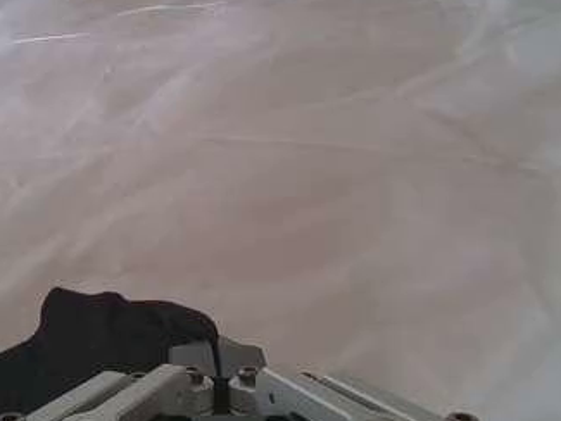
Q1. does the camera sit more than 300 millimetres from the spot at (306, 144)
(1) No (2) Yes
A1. (2)

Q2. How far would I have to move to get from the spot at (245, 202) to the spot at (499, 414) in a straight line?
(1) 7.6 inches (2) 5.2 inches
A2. (1)

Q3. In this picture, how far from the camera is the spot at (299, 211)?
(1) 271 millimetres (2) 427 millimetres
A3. (2)

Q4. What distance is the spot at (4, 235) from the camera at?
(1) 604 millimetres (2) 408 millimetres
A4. (2)

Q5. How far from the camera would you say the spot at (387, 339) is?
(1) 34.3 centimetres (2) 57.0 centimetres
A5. (1)

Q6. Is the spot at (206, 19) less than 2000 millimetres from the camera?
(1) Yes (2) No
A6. (1)

